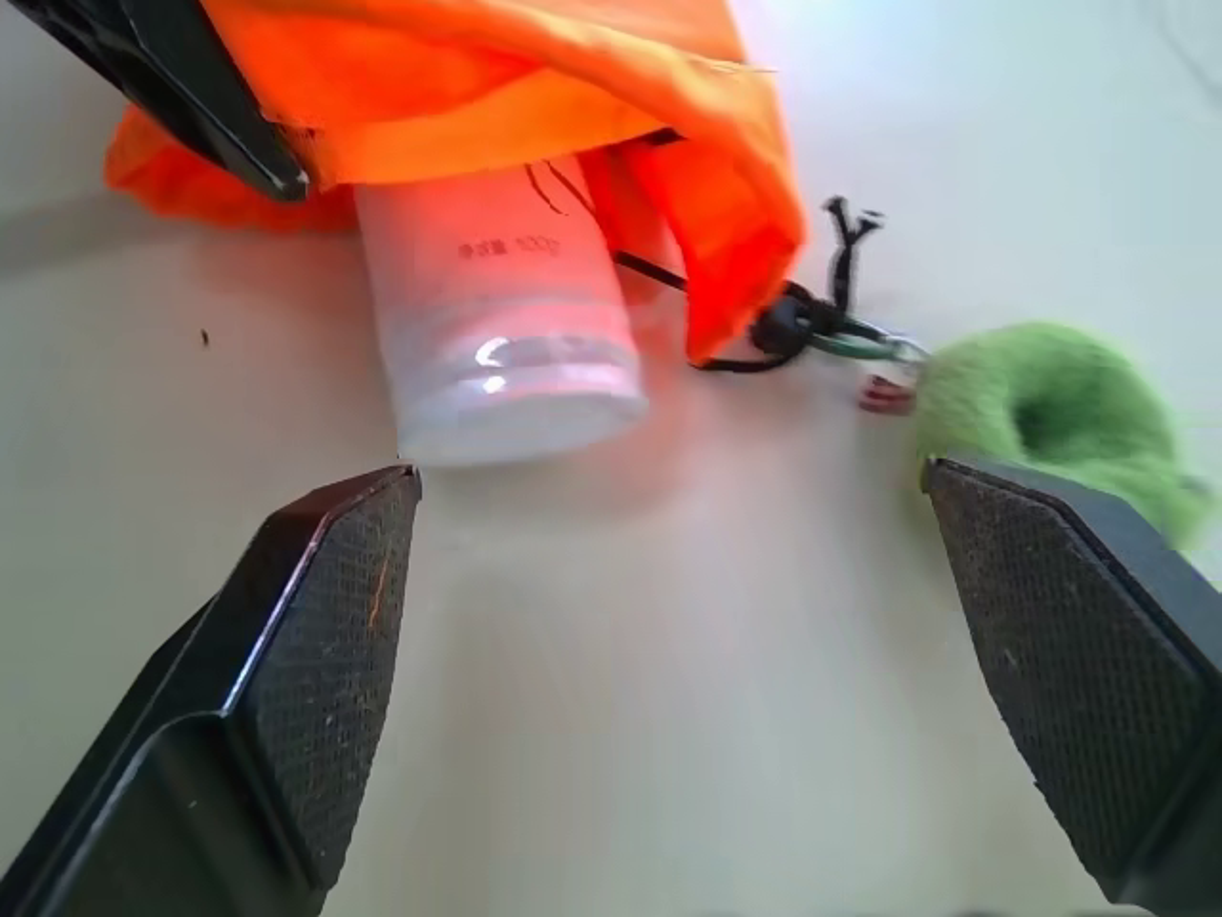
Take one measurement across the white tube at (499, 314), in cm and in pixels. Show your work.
True size ≈ 4.4 cm
Endpoints: (378, 335), (620, 294)
Size in pixels = √((620 − 378)² + (335 − 294)²) = 245 px
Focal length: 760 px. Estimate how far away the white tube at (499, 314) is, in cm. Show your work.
Depth = focal length × true size ÷ size in pixels = 760 × 4.4 ÷ 245 = 13.6 cm
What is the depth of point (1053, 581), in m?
0.073
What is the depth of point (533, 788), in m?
0.110
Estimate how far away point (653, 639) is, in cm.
13.0
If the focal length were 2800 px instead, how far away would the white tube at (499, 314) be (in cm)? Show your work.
Depth = focal length × true size ÷ size in pixels = 2800 × 4.4 ÷ 245 = 50.3 cm
